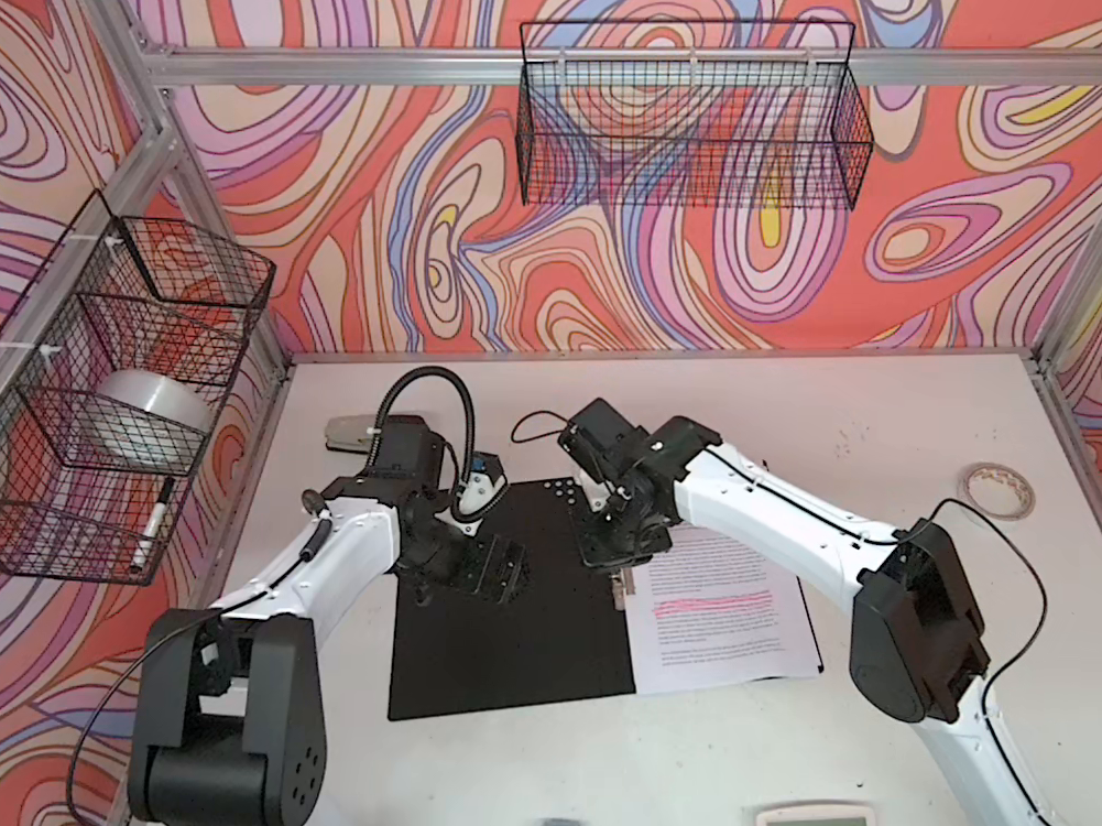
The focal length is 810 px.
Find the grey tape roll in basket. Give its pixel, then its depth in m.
(188, 409), 0.750 m
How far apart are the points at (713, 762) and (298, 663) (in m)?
0.526
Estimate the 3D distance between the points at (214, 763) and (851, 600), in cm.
42.0
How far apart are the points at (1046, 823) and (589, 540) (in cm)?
46.0
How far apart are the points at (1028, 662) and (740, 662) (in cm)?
38.1
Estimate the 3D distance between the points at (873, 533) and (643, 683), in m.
0.407
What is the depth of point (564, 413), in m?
0.761
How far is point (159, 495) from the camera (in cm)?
76.3
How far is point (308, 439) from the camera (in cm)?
112.7
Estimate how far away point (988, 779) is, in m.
0.616
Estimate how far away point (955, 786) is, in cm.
64.4
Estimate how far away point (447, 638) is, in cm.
93.8
